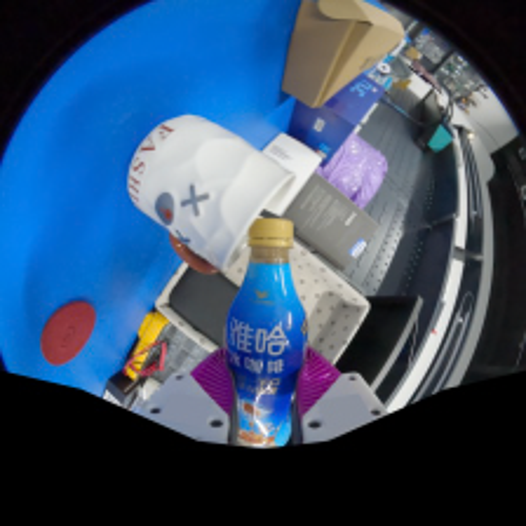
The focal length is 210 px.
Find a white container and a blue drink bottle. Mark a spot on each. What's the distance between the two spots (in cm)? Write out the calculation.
White container: pixel (217, 184), depth ~ 9.6 cm
Blue drink bottle: pixel (264, 341), depth ~ 9.9 cm
Offset across the image ~ 8.3 cm
Depth offset = 9.9 - 9.6 = 0.3 cm
Total distance = sqrt(offset across the image**2 + depth offset**2) = sqrt(8.3**2 + 0.3**2) = 8.3 cm
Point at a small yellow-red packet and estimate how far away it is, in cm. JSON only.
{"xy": [149, 344], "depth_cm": 31.0}
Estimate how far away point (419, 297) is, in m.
0.356
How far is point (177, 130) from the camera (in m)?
0.097
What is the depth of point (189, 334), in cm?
33.0
